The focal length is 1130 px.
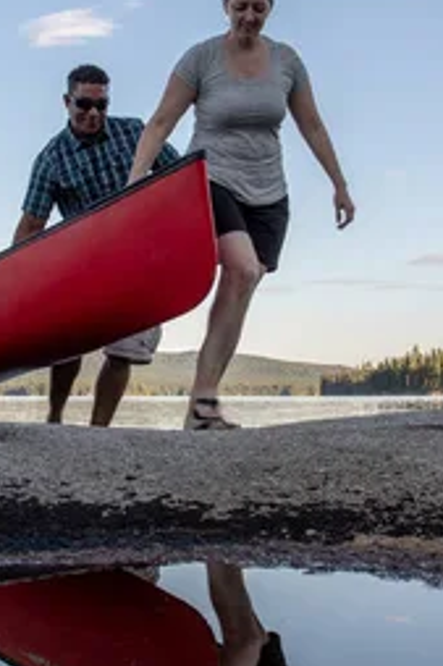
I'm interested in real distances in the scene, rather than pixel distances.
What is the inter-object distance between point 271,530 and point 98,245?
6.77 feet

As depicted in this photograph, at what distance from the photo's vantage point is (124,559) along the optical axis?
2.97 m

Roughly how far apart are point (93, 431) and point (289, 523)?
1206 mm

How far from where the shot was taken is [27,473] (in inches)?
146

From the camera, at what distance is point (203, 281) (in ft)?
16.3

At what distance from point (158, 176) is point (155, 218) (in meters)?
0.18

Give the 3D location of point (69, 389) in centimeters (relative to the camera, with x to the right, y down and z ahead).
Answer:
(-84, 31, 622)

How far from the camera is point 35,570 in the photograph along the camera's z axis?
2849mm

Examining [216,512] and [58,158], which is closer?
[216,512]

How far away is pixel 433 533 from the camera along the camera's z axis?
10.7 feet

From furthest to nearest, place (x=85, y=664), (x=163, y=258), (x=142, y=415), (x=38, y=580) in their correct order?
(x=142, y=415) > (x=163, y=258) > (x=38, y=580) > (x=85, y=664)

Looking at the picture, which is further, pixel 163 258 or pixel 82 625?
pixel 163 258

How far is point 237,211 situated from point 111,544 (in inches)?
94.5

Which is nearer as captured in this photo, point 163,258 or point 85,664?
point 85,664

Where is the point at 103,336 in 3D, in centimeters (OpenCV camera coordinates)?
(-56, 2, 533)

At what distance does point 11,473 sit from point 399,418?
7.09 feet

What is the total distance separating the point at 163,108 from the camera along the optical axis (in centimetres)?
531

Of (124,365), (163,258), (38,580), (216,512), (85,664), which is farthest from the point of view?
(124,365)

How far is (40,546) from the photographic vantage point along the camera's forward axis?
3.11 meters

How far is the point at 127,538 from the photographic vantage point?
3197 mm

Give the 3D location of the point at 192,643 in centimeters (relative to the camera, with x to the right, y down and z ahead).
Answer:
(-6, 57, 212)

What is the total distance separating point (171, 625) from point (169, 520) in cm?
109

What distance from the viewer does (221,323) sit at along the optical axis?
520 cm
